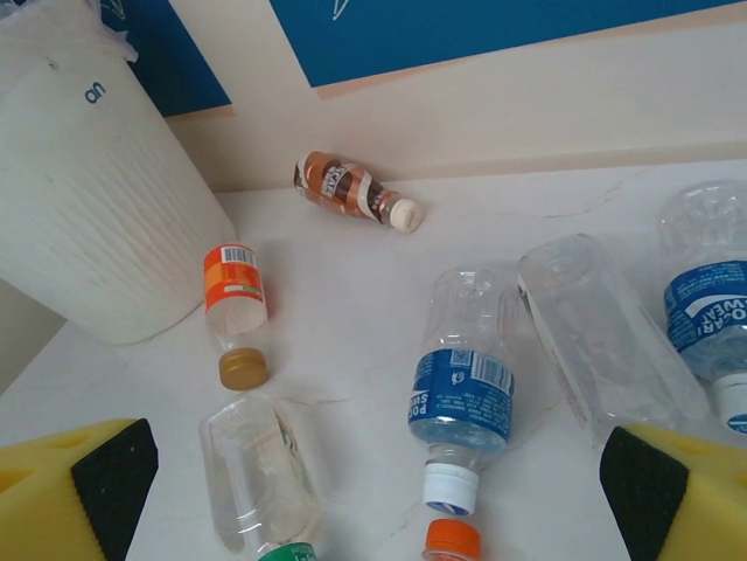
- How far are the tips of the gripper jaws from the blue-label bottle?
1) 262 mm
2) 186 mm
- 2) 186 mm
- How far are the tips of the gripper jaws from the bin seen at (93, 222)?
1) 767 mm
2) 421 mm
- 2) 421 mm
- How far are the tips of the gripper jaws from the orange cap?
1) 192 mm
2) 105 mm
- 1) 192 mm
